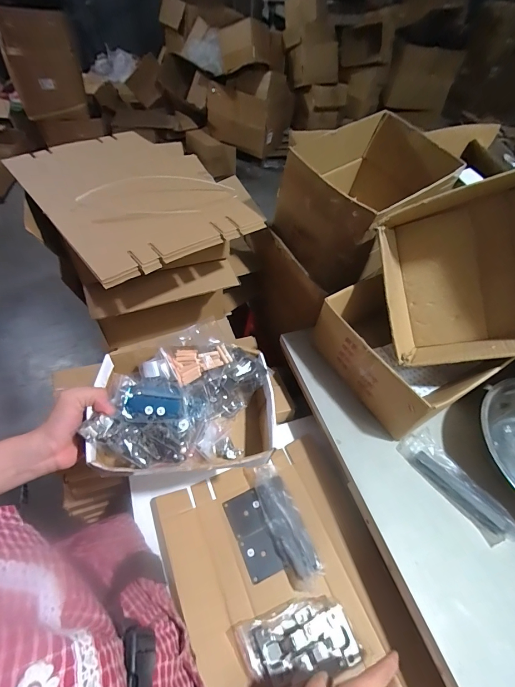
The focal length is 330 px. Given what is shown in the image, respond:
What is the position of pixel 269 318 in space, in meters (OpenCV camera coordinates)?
(0.033, -0.069, 0.936)

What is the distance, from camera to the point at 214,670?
0.431m

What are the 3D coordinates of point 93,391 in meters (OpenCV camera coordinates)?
(-0.205, 0.059, 0.418)

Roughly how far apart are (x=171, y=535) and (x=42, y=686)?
36.2 centimetres

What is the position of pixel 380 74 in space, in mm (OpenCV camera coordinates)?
(820, -1790, 2227)

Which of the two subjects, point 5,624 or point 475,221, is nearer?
point 5,624

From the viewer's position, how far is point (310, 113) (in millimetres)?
2315

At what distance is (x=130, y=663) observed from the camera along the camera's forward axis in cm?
26.0

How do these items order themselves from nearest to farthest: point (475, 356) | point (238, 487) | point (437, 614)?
point (437, 614), point (475, 356), point (238, 487)

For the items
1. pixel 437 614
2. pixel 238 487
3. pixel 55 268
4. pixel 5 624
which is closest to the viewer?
pixel 5 624

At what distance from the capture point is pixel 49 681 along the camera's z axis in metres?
0.190

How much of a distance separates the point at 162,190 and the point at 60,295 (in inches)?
57.78

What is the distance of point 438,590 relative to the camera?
0.435m

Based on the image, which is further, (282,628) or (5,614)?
(282,628)

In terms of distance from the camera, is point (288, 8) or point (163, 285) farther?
point (288, 8)

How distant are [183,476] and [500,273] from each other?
2.189 ft

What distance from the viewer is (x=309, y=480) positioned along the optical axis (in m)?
0.609

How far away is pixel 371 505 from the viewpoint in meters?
0.503

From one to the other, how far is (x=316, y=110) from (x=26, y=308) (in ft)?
7.321

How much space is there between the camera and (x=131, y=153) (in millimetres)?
786

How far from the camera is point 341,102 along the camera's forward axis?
7.607ft

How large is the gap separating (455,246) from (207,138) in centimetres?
230.5

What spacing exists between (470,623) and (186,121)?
2822 mm
